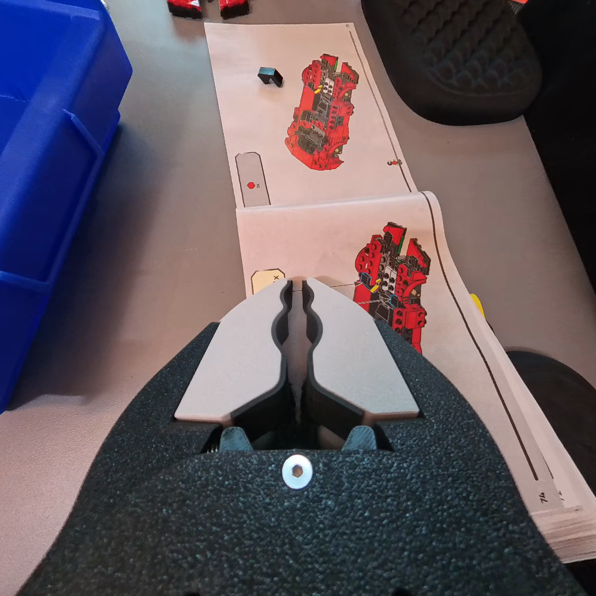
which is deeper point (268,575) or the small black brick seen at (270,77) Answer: The small black brick seen at (270,77) is farther.
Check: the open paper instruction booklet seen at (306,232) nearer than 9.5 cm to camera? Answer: no
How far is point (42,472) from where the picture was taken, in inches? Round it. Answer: Depth: 5 in.
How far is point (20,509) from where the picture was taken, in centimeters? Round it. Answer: I'd say 11 cm.
